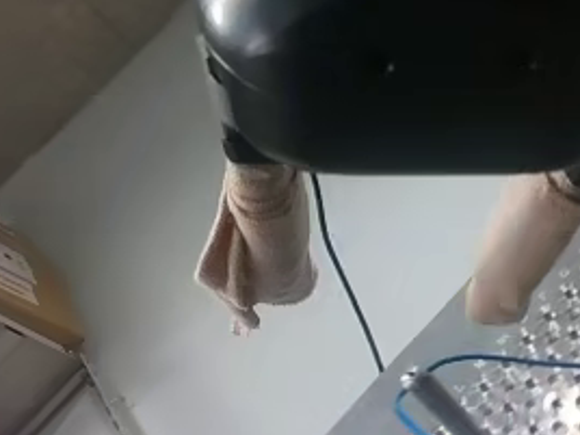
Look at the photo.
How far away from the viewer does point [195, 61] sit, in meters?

2.20m.

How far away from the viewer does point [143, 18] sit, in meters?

2.43m.

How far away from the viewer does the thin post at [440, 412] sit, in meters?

0.25m.

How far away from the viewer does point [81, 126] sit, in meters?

2.34m.

